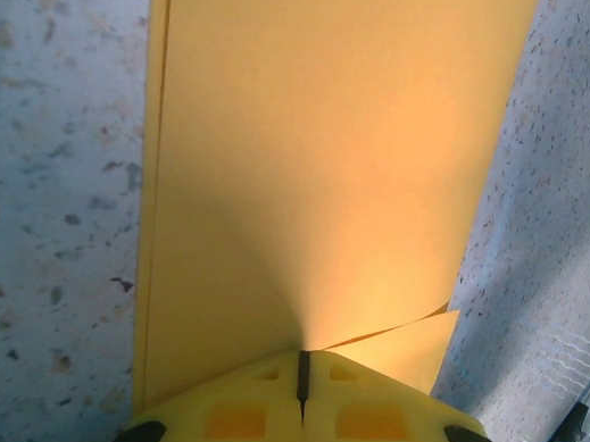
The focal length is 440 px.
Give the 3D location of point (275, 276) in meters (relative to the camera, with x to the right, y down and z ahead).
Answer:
(-0.004, 0.010, 0.081)

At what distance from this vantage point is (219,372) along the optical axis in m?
0.080

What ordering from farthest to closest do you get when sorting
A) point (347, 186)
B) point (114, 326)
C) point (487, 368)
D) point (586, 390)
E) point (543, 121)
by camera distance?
point (586, 390) → point (487, 368) → point (543, 121) → point (347, 186) → point (114, 326)

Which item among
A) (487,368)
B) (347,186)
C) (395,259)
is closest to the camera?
(347,186)

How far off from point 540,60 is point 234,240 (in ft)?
0.369

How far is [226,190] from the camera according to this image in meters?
0.067

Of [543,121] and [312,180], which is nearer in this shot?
[312,180]

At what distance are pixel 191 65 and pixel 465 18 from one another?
2.65 inches

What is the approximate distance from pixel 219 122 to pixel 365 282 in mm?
55

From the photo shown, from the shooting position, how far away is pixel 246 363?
8.4 cm

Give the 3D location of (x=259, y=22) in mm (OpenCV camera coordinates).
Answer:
(-5, -28, 61)

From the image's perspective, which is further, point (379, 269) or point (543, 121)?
point (543, 121)

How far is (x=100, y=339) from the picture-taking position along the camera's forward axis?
0.201 ft

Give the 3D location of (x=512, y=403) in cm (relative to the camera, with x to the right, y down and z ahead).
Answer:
(12.3, 10.3, 24.9)

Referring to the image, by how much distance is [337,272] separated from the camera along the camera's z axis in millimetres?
93

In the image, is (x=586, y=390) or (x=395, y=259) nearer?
(x=395, y=259)

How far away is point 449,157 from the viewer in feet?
0.359

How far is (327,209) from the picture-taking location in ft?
0.276

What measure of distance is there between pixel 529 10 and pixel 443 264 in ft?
0.235

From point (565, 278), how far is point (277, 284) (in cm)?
22.0

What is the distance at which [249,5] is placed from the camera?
0.059 meters

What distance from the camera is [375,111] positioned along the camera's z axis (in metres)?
0.084

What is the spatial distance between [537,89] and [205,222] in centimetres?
11.8
